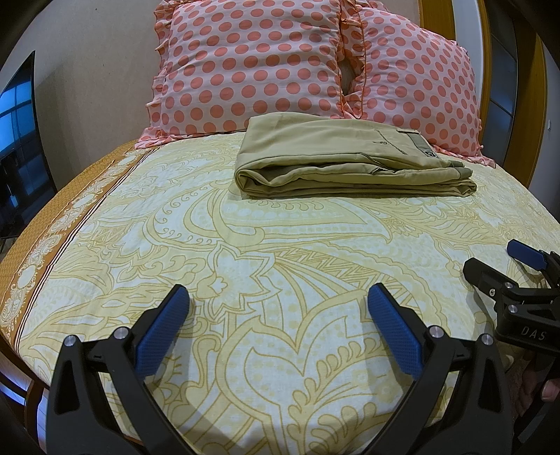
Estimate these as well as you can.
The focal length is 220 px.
- pixel x=443, y=108 compared to the yellow patterned sheet located at x=280, y=245, nearer: The yellow patterned sheet located at x=280, y=245.
- pixel x=361, y=195 or pixel x=152, y=366 in front: Pixel x=152, y=366.
